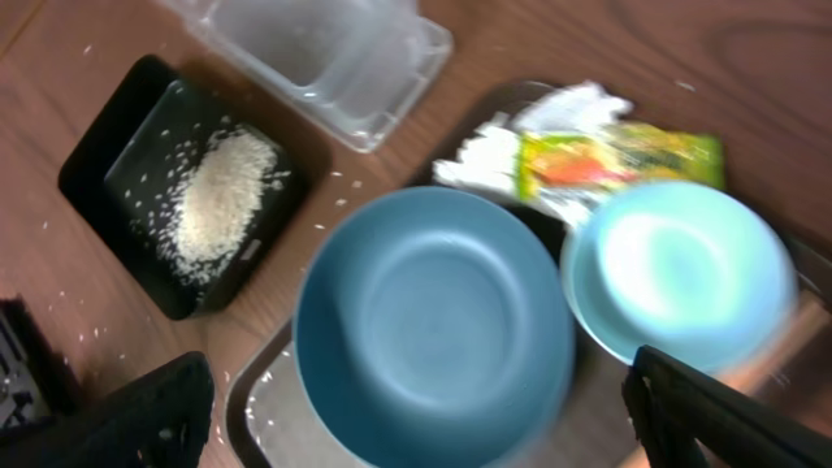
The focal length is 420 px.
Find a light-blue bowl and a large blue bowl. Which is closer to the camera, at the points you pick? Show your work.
Light-blue bowl: at (680, 278), depth ≈ 28.2 cm
Large blue bowl: at (434, 339), depth ≈ 33.4 cm
Compare the depths: 28.2 < 33.4
Closer: light-blue bowl
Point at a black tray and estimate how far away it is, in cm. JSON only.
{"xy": [160, 115], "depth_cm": 49.4}
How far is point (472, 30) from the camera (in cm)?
39.2
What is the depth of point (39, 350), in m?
0.48
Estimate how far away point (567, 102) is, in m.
0.33
